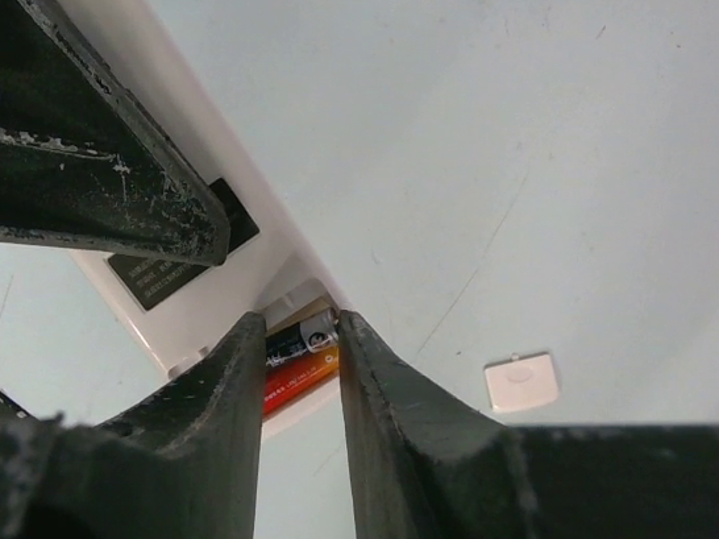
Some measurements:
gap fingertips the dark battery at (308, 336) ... 0.2 inches
